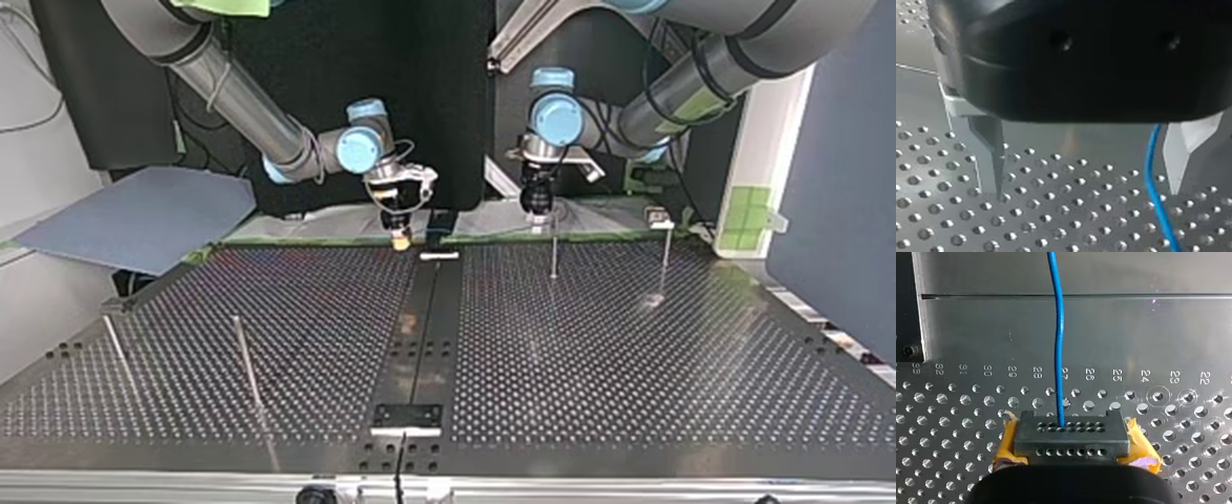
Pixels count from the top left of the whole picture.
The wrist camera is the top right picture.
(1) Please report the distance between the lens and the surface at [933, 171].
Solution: Roughly 12.9 in.
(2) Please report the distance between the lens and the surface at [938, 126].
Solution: Roughly 14.2 in.
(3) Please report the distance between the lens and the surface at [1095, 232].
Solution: Roughly 12.3 in.
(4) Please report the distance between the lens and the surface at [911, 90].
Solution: Roughly 15.2 in.
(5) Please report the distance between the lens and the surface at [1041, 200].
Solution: Roughly 12.8 in.
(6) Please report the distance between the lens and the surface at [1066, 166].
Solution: Roughly 14.0 in.
